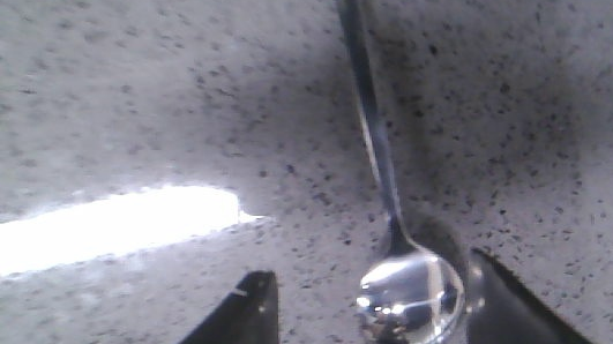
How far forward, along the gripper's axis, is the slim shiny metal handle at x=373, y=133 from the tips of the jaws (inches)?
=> about 3.0 inches
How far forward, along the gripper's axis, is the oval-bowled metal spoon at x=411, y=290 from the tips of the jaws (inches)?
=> about 2.7 inches
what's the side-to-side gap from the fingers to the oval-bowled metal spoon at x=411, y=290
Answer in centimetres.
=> 1.2 centimetres to the right
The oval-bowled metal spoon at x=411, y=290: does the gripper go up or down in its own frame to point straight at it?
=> down
